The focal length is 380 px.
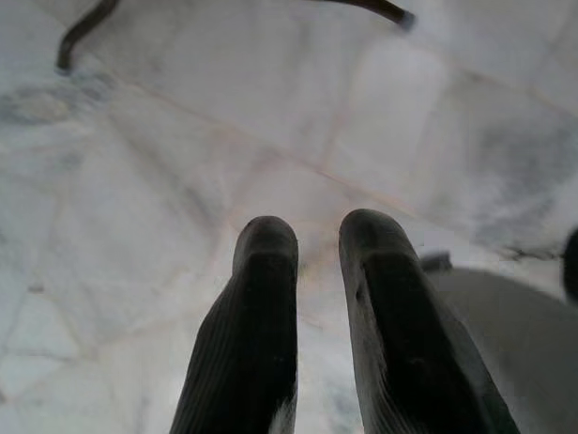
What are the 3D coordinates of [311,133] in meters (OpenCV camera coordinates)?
(0.037, -0.142, 0.650)

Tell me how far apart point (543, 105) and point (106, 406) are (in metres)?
0.931

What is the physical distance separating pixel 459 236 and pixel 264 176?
34.1 centimetres

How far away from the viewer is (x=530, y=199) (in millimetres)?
602

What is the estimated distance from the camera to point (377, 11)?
2.035ft

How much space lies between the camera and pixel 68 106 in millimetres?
750

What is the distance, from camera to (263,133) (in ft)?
2.174

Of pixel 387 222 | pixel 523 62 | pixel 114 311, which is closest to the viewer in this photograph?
pixel 387 222

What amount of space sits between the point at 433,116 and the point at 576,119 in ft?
0.702

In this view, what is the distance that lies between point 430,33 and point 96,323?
0.785m

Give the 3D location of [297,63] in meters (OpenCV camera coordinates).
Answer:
(0.015, -0.262, 0.650)

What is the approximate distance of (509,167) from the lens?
0.603 m

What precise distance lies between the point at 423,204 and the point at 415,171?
56 millimetres

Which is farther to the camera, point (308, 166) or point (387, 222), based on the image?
point (308, 166)

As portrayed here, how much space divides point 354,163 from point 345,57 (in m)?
0.177

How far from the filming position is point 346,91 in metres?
0.634

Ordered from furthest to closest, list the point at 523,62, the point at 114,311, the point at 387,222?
the point at 114,311, the point at 523,62, the point at 387,222

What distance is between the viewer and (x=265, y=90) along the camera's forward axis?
2.169ft

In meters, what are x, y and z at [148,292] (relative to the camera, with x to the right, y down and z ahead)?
(-0.258, 0.139, 0.705)

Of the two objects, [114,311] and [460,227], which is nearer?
[460,227]

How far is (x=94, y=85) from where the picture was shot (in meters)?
0.736

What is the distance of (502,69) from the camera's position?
0.593m

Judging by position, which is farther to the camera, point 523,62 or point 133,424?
point 133,424
